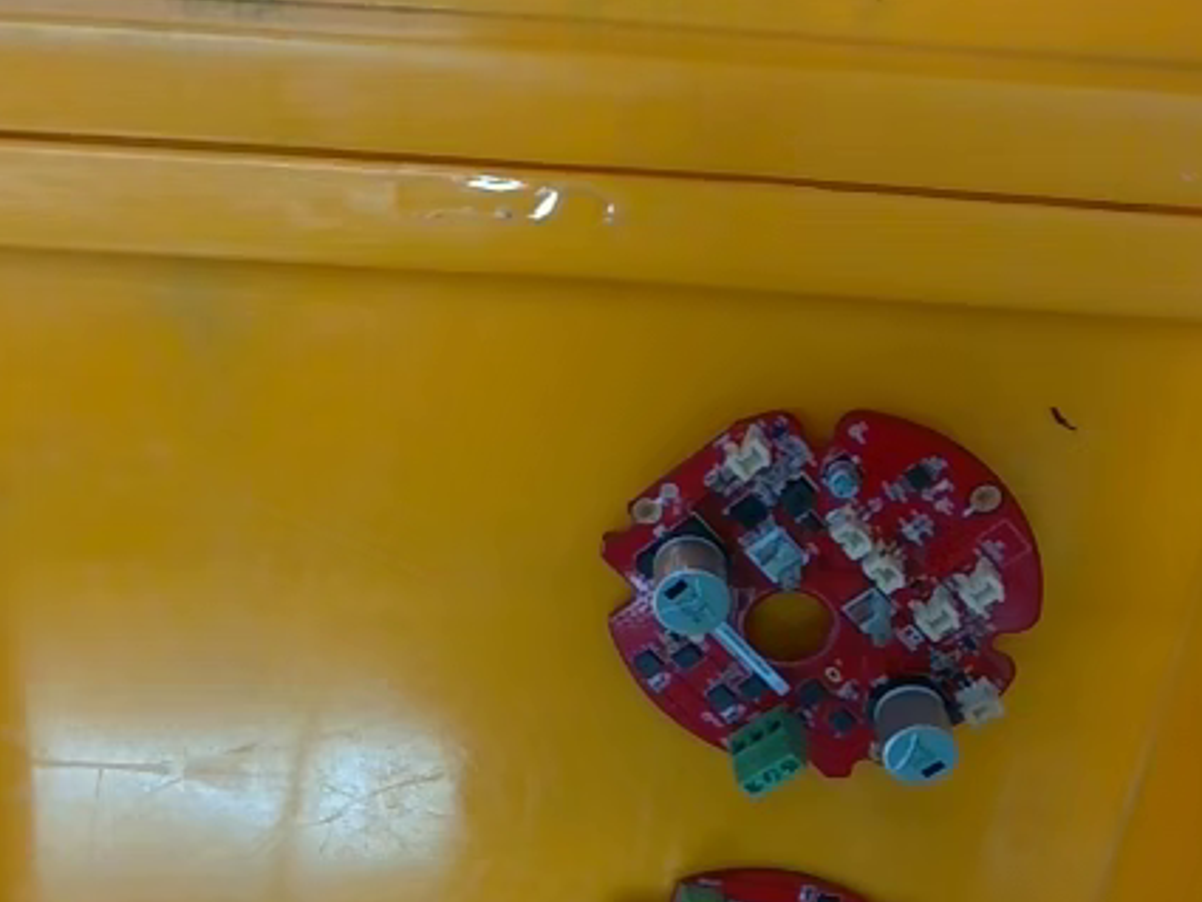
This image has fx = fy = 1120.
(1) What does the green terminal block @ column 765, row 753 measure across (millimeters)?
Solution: Something like 18 mm.
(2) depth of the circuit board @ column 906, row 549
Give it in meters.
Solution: It's roughly 0.233 m from the lens.
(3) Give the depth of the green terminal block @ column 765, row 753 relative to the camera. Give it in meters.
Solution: It's roughly 0.251 m from the lens.
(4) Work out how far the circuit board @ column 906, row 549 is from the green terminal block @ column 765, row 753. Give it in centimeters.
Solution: About 5.7 cm, straight-line.
